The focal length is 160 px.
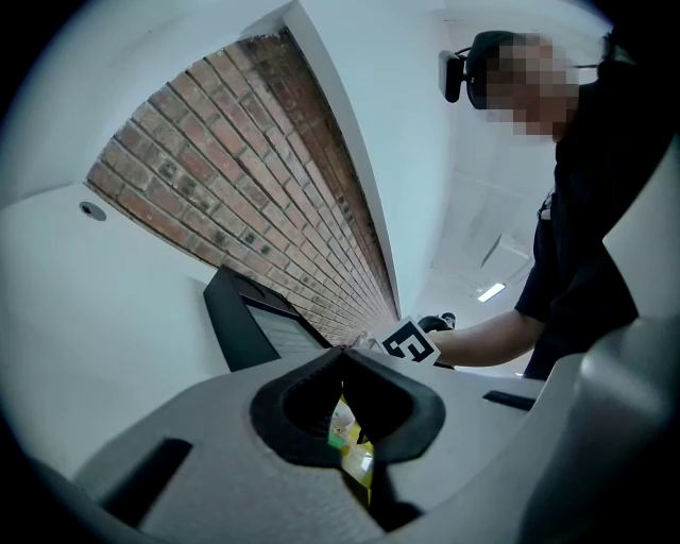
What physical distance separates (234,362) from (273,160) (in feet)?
1.848

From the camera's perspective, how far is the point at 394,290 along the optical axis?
2.032 metres

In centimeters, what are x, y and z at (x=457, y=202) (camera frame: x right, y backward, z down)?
(198.6, -227.0, -112.2)

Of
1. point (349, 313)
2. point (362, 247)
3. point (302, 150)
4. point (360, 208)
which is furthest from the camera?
point (349, 313)

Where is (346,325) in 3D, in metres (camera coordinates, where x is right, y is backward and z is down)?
(0.060, -1.525, 0.568)

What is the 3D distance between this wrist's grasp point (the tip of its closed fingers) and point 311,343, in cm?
26.5

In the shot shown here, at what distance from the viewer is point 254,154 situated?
15.65 inches

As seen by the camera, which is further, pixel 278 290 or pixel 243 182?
pixel 278 290

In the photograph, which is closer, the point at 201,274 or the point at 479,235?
the point at 201,274

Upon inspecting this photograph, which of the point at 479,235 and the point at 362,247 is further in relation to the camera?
the point at 479,235

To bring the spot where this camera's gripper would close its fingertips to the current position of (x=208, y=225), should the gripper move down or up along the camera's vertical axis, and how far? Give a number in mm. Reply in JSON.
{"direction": "up", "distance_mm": 180}

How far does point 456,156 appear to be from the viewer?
5.431 feet

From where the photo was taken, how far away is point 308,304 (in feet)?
3.018

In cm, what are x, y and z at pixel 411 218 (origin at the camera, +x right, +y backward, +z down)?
(57.6, -121.0, -40.5)

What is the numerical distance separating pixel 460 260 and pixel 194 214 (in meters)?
4.408

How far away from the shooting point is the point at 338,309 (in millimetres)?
1241

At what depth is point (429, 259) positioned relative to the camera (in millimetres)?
3068

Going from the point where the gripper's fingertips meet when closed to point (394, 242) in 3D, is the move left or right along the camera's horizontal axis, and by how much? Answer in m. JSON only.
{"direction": "right", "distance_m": 0.388}

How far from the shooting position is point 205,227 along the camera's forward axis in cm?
38.8

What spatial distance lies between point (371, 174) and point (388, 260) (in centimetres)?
85.9

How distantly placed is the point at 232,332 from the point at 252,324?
0.044 metres

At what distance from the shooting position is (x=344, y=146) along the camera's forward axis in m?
0.609

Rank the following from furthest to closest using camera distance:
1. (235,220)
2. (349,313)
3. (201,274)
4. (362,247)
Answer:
1. (349,313)
2. (362,247)
3. (235,220)
4. (201,274)

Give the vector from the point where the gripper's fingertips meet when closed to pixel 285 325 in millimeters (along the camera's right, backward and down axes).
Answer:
(-130, -221, 74)

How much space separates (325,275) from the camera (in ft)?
3.059

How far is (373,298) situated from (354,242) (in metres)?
0.951

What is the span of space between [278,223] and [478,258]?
394.5cm
